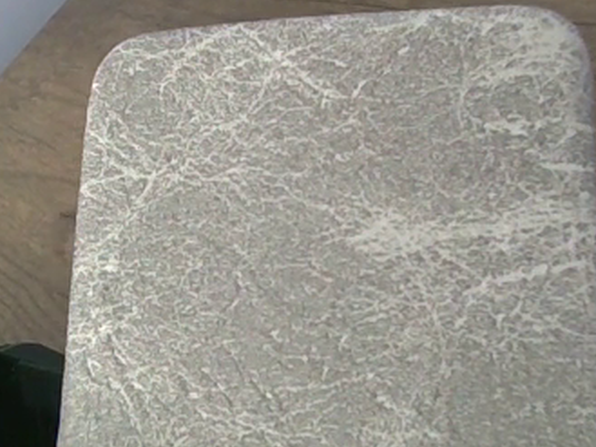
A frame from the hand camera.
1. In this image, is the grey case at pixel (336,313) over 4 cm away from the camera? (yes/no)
Yes
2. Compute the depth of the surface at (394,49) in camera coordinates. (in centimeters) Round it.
9 cm
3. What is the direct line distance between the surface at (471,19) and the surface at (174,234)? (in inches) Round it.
2 in
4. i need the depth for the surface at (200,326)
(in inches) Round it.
3 in
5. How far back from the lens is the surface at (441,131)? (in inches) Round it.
3 in
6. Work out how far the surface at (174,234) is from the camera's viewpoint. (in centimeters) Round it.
9 cm
